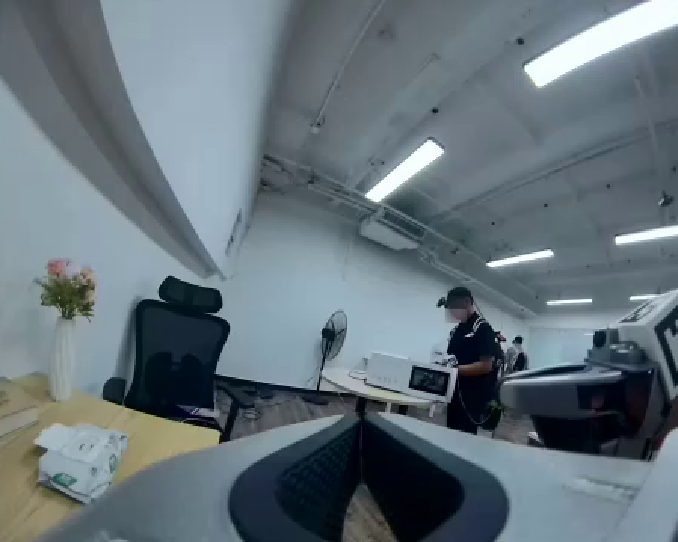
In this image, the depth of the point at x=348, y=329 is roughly 3.73 m.
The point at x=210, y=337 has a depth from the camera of 1.23 m.
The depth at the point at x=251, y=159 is 2.29 m.
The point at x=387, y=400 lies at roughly 1.24 m from the camera.
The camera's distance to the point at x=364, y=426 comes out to 0.09 m.
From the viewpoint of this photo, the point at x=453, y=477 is 0.04 m away.
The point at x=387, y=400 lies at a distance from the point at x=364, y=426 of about 1.40 m.
